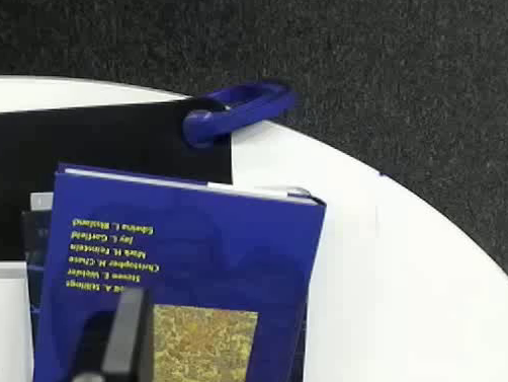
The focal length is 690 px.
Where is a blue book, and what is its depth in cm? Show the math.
Location: (210, 243)
Endpoints: (44, 274), (301, 324)
Span in pixels = sqrt((301 - 44)**2 + (324 - 274)**2) = 262 px
True span ~ 18.3 cm
Distance from the camera = focal length * true span / span in pixels = 690 * 18.3 / 262 = 48.2 cm
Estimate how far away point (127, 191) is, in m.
0.444
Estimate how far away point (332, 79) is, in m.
1.277
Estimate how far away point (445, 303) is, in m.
0.611
